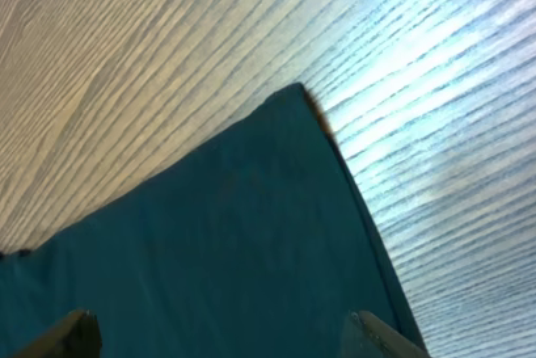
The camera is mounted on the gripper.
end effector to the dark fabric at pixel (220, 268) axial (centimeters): 16.1
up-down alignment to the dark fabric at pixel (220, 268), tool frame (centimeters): down by 10.3
